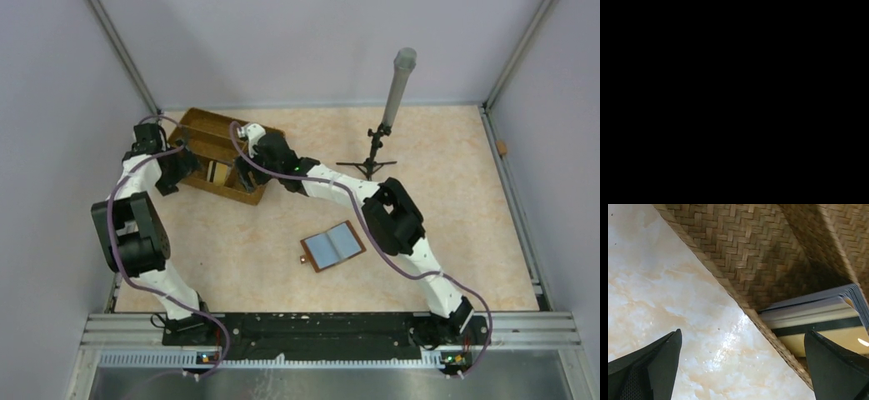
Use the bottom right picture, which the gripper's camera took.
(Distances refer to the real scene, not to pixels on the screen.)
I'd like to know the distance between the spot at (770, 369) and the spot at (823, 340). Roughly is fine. 16 cm or so.
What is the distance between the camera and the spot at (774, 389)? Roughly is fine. The camera is 28 cm from the spot at (774, 389).
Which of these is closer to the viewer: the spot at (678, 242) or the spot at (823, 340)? The spot at (823, 340) is the nearer one.
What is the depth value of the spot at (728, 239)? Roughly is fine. It's 19 cm away.
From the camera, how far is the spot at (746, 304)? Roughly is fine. It's roughly 15 cm from the lens.
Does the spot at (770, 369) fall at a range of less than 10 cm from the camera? No
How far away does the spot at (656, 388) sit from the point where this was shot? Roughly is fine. Depth: 10 cm.
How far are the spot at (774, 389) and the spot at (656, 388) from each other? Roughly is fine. Just about 21 cm.
